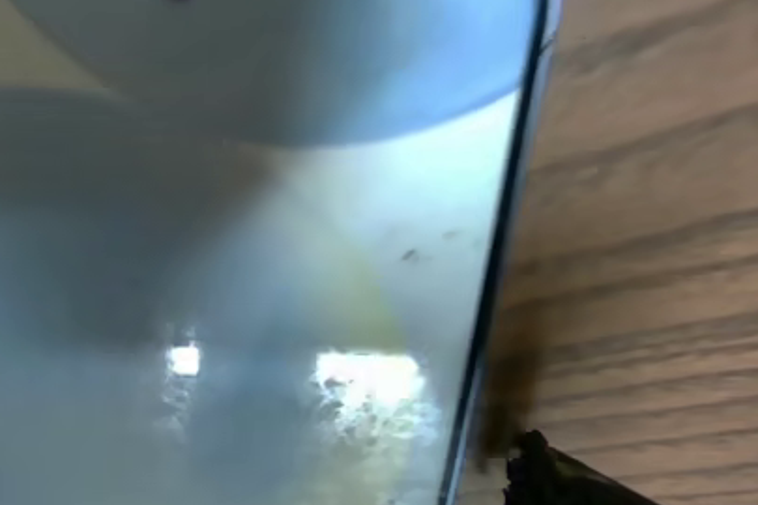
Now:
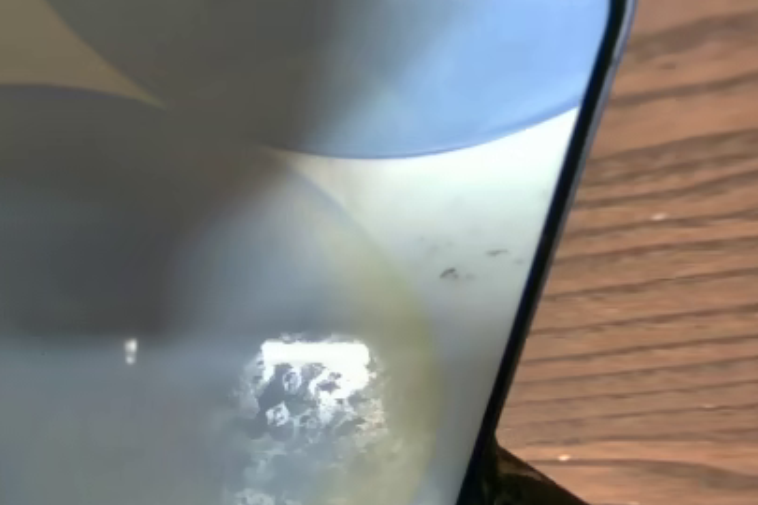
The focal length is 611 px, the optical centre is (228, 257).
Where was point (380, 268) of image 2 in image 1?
moved
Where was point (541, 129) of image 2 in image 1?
moved
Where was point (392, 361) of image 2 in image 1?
moved
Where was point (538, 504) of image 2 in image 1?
on the gripper
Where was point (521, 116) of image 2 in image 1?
moved
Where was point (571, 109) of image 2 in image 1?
moved
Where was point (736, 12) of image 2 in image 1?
out of view
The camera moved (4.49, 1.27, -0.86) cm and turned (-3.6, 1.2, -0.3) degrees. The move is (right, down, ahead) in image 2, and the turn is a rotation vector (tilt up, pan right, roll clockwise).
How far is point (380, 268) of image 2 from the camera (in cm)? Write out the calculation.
Same point in image 1: it moved, so can't triangulate
Depth by eye ≈ 6.9 cm
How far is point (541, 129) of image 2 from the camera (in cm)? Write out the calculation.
Same point in image 1: it moved, so can't triangulate
Depth by eye ≈ 6.2 cm
